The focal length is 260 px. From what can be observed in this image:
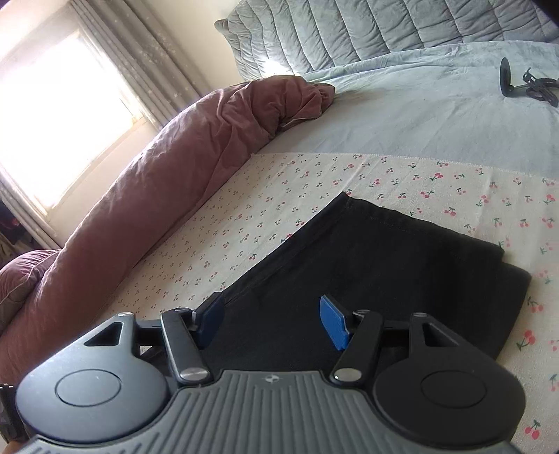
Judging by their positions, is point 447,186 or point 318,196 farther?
point 318,196

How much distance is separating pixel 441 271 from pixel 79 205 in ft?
8.854

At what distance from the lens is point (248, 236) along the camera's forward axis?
1.336 ft

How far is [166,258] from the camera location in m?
0.540

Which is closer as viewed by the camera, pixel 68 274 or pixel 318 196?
pixel 318 196

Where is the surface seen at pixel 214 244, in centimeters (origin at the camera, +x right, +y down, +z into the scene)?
(-10.4, 0.8, 45.7)

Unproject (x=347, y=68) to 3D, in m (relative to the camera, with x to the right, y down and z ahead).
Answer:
(0.281, -0.652, 0.805)

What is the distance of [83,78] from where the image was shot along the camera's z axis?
165.0cm

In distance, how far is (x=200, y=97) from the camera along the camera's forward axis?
7.052 feet

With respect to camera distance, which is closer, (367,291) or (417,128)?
(367,291)

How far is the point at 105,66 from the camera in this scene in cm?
162.0

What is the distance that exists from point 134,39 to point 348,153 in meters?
2.516

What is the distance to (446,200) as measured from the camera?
9.33 inches

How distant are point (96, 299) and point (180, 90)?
2200 millimetres

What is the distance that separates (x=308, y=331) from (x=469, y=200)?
216 millimetres

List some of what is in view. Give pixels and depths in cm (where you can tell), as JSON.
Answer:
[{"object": "pale grey-blue blanket", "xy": [419, 111], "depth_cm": 39.7}, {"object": "bright curtained window", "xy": [66, 115]}]

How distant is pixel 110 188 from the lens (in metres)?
0.608

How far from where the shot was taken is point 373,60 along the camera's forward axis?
2.281 ft
